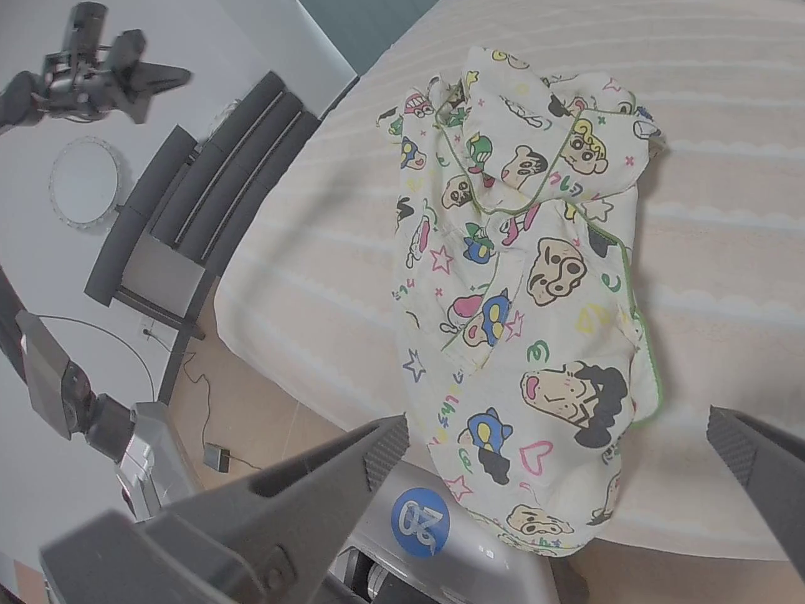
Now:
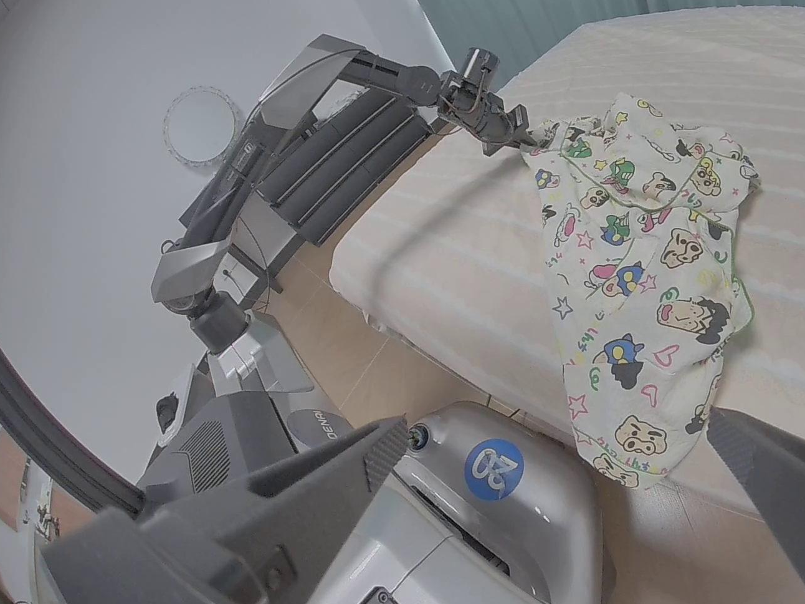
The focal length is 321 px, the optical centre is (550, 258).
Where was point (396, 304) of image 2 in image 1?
[264, 358]
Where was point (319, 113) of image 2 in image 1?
[197, 134]
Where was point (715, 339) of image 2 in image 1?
[604, 439]
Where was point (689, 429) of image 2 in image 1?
[591, 523]
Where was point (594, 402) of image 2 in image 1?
[474, 485]
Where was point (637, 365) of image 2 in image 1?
[503, 461]
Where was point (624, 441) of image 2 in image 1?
[521, 526]
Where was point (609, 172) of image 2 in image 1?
[466, 153]
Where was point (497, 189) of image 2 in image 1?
[350, 201]
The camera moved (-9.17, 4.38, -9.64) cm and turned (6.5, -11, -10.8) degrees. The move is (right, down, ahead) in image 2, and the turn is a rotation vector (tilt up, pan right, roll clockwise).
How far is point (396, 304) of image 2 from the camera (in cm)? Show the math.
In image 1: (264, 358)
Lens distortion: too large to triangulate
Depth by eye: about 49.1 cm
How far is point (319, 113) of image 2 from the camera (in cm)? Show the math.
In image 1: (197, 134)
Lens distortion: too large to triangulate
Depth by eye: about 176.6 cm
